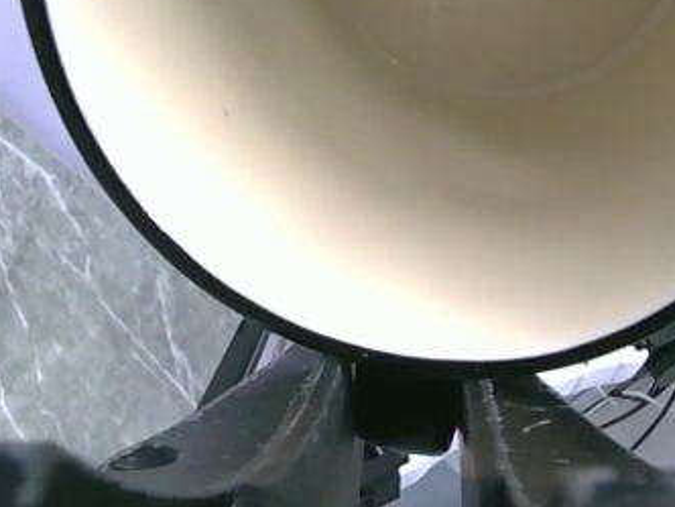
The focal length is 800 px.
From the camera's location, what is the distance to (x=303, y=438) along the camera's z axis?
0.08m

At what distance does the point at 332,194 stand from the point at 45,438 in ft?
1.61

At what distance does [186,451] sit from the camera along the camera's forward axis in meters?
0.08

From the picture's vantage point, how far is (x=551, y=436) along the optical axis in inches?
3.20

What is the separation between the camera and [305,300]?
0.10 metres

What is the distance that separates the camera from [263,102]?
0.384 feet

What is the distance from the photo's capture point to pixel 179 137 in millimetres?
105

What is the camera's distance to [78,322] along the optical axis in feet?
2.10

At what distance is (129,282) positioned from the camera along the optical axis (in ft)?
2.33

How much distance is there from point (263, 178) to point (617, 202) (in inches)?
1.98

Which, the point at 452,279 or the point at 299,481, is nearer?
the point at 299,481

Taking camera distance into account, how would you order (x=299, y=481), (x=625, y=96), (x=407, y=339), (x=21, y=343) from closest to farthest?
(x=299, y=481) < (x=407, y=339) < (x=625, y=96) < (x=21, y=343)

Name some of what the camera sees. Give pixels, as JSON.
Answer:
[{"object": "mug", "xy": [450, 33]}]

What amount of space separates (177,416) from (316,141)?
55.9 centimetres

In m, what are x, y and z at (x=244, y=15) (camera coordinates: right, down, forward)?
(-0.013, -0.035, 0.118)

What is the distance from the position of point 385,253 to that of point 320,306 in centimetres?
1.4

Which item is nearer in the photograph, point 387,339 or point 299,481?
point 299,481

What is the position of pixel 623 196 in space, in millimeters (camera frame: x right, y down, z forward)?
(41, -8, 111)
